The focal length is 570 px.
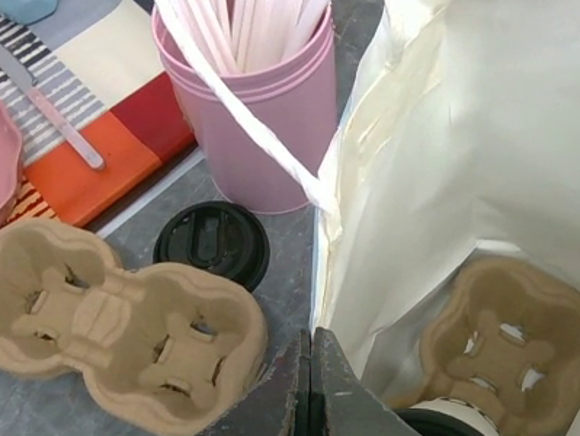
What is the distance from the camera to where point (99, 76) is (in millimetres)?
543

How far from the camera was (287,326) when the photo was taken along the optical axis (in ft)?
1.35

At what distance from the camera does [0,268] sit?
0.40 m

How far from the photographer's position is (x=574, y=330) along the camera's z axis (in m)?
0.34

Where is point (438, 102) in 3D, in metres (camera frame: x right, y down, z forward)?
(0.065, -0.050, 0.250)

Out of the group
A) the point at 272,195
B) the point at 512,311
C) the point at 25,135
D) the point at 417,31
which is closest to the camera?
the point at 417,31

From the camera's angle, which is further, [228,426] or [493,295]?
[493,295]

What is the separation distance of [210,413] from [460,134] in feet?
0.73

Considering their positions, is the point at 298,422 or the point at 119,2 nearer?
the point at 298,422

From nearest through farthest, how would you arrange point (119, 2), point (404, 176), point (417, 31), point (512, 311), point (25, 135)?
point (417, 31) → point (404, 176) → point (512, 311) → point (25, 135) → point (119, 2)

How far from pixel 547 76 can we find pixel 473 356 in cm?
19.3

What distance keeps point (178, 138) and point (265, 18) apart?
152 millimetres

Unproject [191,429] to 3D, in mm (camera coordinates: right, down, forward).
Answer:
(-58, 125, 328)

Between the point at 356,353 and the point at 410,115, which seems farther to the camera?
the point at 356,353

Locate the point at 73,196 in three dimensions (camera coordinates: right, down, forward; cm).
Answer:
(-17.7, -1.6, 47.8)

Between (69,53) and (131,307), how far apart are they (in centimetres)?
30.4

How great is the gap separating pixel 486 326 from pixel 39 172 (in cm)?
38.2

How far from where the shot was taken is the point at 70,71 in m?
0.55

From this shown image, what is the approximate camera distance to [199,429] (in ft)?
1.08

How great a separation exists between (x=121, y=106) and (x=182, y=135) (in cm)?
7.1

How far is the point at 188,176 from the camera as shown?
0.48 m

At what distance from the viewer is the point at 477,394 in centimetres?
33.2

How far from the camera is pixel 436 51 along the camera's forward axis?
228 mm
